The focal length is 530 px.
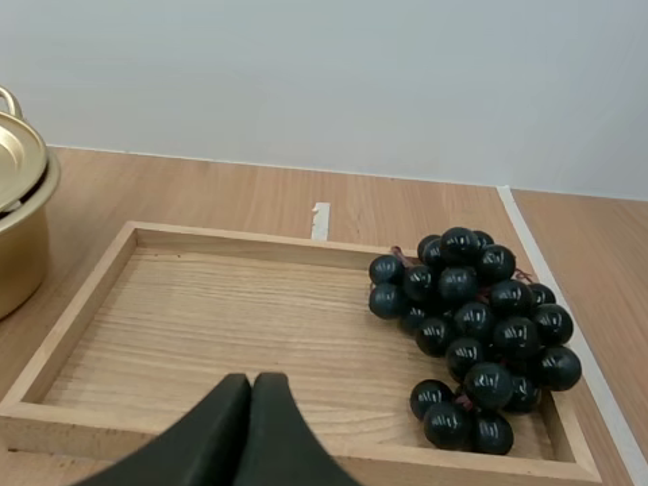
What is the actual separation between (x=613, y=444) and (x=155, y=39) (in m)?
0.43

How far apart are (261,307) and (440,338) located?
11.0 centimetres

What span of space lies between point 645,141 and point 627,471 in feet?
1.04

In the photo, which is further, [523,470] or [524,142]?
[524,142]

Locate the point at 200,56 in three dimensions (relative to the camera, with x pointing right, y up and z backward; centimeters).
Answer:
(-10.3, 15.6, -43.7)

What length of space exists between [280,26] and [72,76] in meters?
0.19

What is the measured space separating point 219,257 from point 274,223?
0.235ft

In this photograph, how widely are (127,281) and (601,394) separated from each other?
11.27 inches

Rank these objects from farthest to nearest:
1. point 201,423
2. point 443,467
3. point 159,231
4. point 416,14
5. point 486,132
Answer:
point 486,132 → point 416,14 → point 159,231 → point 443,467 → point 201,423

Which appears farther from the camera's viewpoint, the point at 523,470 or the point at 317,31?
the point at 317,31

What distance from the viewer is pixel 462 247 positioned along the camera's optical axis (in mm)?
280

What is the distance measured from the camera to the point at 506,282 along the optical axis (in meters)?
0.27

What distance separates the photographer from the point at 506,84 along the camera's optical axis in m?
0.44

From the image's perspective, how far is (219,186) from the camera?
1.480 ft

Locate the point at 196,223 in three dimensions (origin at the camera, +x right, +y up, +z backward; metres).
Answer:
(-0.098, 0.015, -0.402)

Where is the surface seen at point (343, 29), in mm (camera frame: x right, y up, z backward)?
(15, 170, -420)

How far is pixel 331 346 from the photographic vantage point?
0.29 m

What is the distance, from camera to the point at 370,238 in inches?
15.87

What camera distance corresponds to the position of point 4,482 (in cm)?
22.0

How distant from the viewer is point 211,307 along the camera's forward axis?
12.25 inches

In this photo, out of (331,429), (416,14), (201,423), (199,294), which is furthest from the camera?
(416,14)

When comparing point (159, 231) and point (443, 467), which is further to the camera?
point (159, 231)

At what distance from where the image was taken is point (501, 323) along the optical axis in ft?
0.82
